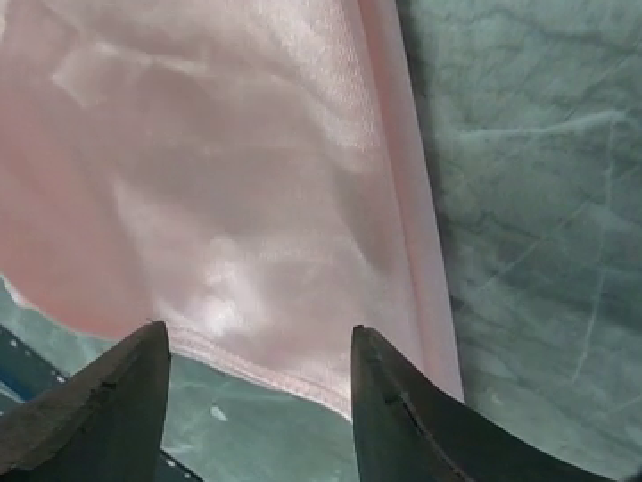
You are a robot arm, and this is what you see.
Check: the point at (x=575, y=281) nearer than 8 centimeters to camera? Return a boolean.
False
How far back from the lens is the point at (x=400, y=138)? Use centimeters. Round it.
It's 15 centimeters away.
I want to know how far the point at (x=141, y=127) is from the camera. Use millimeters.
Around 198 millimeters.
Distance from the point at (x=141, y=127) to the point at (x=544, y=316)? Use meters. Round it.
approx 0.12 meters
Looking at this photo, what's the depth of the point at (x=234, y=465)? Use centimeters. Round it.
I'd say 31 centimeters.
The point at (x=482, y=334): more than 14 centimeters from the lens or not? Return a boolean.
True
